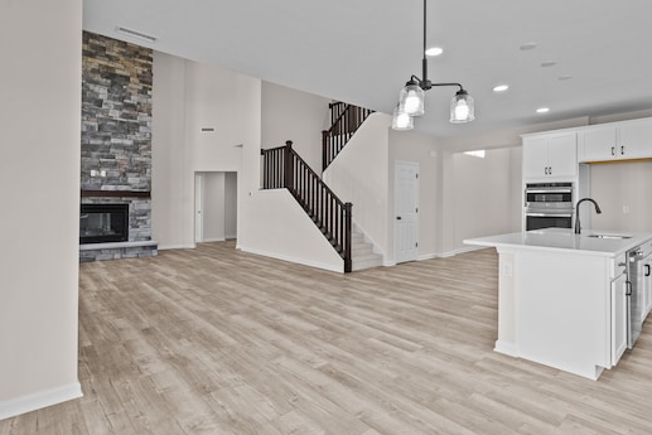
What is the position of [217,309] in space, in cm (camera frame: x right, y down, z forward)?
(-122, 103, 417)

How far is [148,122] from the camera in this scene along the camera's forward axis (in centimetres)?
826

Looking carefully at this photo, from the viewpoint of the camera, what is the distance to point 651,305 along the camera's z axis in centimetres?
409

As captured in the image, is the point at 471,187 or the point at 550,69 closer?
the point at 550,69

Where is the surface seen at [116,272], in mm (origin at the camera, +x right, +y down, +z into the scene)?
(-3485, 917, 6187)

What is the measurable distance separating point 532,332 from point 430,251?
5083 millimetres

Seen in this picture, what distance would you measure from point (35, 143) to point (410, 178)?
6197 mm

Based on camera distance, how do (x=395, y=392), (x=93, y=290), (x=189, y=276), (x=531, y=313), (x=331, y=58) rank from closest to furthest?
(x=395, y=392), (x=531, y=313), (x=331, y=58), (x=93, y=290), (x=189, y=276)

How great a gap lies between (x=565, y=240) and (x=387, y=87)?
9.63ft

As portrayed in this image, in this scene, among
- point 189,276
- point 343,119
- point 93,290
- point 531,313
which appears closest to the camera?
point 531,313

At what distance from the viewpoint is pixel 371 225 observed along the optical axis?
7.35 meters

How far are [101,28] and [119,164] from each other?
208 inches

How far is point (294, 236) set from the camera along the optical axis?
7.41 meters

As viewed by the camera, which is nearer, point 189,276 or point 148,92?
point 189,276

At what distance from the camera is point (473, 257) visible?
26.3ft

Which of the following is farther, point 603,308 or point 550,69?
point 550,69

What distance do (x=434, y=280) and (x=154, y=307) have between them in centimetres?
395

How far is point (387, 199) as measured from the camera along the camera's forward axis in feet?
22.5

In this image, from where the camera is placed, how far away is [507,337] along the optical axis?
10.0 ft

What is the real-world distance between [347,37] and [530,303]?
2821mm

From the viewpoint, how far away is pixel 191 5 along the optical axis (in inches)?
113

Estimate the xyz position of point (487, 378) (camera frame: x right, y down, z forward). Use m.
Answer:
(1.14, 1.13, 2.61)

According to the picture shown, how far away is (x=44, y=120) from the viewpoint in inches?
88.6
